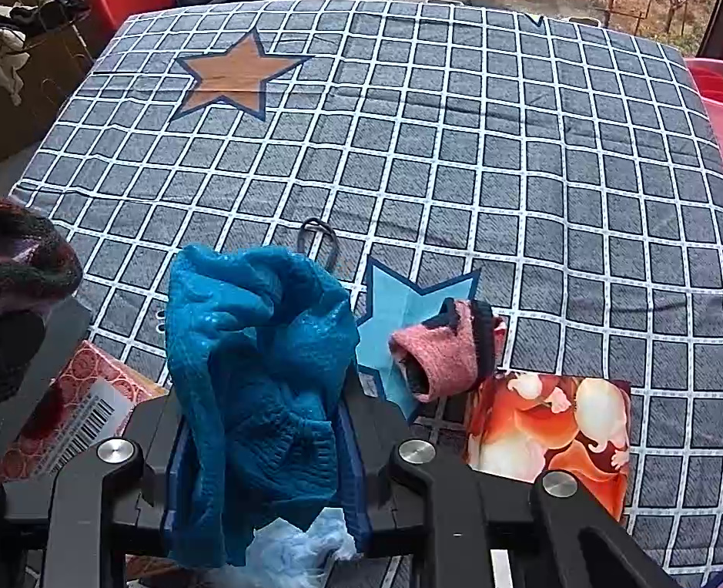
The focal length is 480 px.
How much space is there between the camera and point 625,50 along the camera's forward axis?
0.44 metres

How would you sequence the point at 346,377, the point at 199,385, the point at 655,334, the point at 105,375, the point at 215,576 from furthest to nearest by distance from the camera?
the point at 655,334, the point at 215,576, the point at 105,375, the point at 346,377, the point at 199,385

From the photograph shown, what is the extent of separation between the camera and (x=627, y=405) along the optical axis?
0.793ft

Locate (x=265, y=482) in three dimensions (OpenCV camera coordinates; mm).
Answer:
(-19, 41, 94)

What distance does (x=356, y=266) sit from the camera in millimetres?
355

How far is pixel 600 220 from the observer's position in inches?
14.16

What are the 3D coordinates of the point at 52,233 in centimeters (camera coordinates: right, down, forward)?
(-11.6, -2.1, 15.1)

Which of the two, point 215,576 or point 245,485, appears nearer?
point 245,485

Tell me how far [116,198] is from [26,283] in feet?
1.00

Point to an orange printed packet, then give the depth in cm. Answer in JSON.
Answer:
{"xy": [548, 429], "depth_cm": 23.3}

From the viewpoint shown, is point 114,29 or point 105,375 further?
point 114,29

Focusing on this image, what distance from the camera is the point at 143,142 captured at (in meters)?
0.43

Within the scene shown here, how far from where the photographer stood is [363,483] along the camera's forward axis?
8.1 cm

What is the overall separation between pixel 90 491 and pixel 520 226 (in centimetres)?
34.9

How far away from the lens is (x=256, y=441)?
0.10 m

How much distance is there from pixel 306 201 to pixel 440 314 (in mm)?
147

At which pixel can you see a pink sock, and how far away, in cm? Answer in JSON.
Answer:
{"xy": [448, 348], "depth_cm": 27.0}

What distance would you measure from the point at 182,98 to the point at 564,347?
43.4 centimetres

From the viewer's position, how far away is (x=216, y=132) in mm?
424
